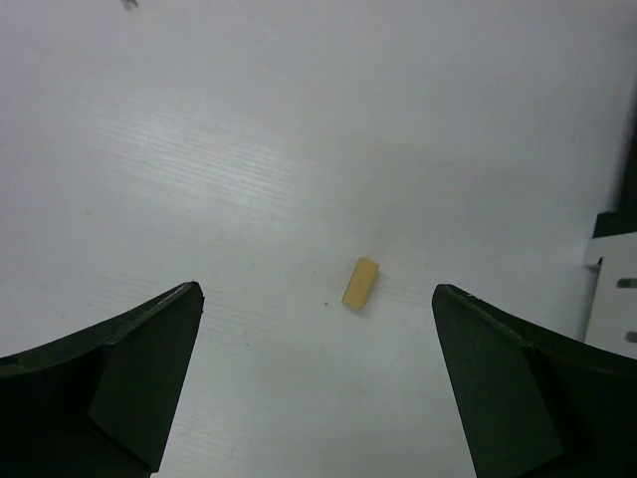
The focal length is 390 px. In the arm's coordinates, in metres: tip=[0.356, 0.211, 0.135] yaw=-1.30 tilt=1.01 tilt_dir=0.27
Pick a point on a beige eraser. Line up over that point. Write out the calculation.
Beige eraser: pixel (363, 276)
Where the gripper would land: (319, 295)
Error right in the image ≈ 0.030 m
Error up in the image ≈ 0.012 m
Image right, in the arm's axes = (cos(yaw), sin(yaw)) = (cos(-1.30), sin(-1.30)) = (0.267, -0.964)
Image up, in the arm's axes = (-sin(yaw), cos(yaw)) = (0.964, 0.267)
Move = error right · image right + error up · image up = 0.030 · (0.267, -0.964) + 0.012 · (0.964, 0.267) = (0.020, -0.026) m
Goal = tip + move = (0.356, 0.211) + (0.020, -0.026) = (0.376, 0.185) m
Distance to move = √(0.020² + (-0.026)²) = 0.033 m
Lined up already (within 0.02 m)? 0.033 ≥ 0.02, so no
